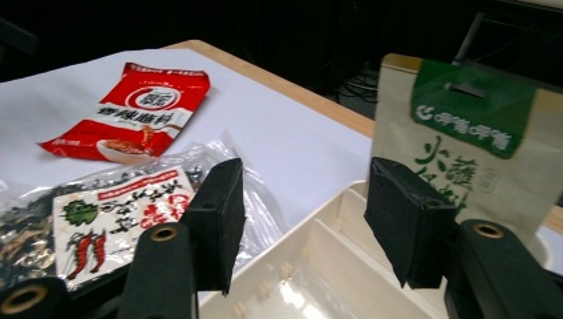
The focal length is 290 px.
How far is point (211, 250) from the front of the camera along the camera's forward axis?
7.2cm

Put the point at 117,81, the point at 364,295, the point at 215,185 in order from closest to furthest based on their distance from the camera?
the point at 215,185 < the point at 364,295 < the point at 117,81

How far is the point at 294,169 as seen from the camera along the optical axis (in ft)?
1.184

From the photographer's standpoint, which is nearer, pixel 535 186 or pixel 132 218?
pixel 535 186

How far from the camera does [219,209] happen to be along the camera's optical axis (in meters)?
0.070

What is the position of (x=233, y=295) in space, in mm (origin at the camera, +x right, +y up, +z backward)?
(-34, -97, -206)

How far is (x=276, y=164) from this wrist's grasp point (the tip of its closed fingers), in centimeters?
25.4

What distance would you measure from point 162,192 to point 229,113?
0.189 metres

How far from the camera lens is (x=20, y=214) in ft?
0.863

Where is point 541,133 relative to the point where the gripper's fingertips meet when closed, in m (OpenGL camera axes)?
(0.131, 0.021, -0.042)

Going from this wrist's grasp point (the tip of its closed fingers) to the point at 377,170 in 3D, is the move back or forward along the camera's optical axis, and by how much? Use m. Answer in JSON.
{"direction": "back", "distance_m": 0.018}

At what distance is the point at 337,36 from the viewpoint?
5.035 feet

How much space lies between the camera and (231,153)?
1.189 ft

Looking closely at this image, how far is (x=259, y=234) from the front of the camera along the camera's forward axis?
0.908ft

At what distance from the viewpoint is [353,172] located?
0.364 meters

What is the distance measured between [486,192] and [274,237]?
0.578 ft

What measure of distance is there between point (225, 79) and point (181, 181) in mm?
279

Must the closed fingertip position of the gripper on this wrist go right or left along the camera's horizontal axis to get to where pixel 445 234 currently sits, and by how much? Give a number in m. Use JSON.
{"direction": "right", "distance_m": 0.032}

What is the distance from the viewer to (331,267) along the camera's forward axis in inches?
9.45

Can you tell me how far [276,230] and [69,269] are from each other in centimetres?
17.3

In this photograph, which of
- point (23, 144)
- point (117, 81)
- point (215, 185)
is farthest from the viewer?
point (117, 81)

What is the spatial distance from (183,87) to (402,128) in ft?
1.178

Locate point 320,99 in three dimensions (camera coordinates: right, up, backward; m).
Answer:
(0.072, 0.110, -0.526)

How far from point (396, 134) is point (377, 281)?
0.114 meters

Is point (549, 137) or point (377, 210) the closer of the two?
point (377, 210)

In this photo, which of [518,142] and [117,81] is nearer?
[518,142]

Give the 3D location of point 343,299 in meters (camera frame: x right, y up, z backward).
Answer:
(0.052, -0.117, -0.241)
